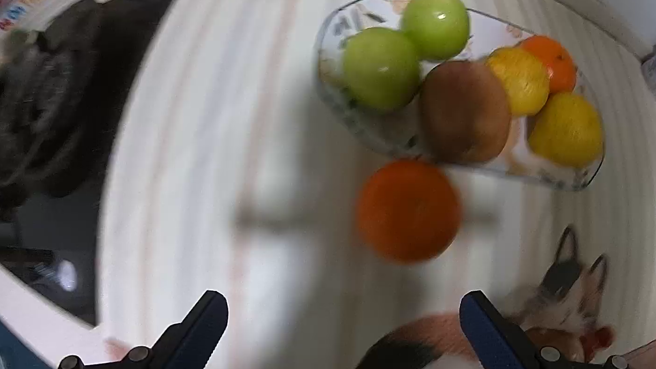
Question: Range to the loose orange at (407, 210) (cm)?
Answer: 15.2cm.

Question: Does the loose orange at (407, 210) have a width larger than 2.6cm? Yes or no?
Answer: Yes.

